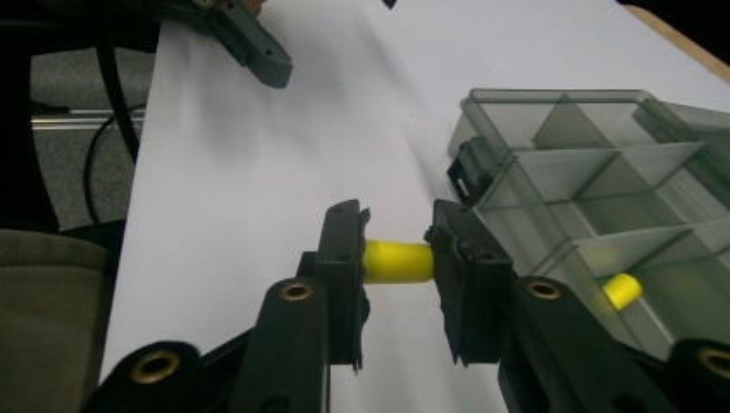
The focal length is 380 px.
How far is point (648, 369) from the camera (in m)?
0.060
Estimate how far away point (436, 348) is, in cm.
15.2
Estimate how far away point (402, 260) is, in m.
0.100
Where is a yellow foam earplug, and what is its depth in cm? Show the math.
Position in the image: (398, 262)
Opposite edges: (398, 243), (398, 283)
Size in the image = 283 - 243 = 40 px
True size ≈ 1.1 cm
Depth = focal length × true size / size in the image = 380 × 1.1 / 40 = 10.5 cm
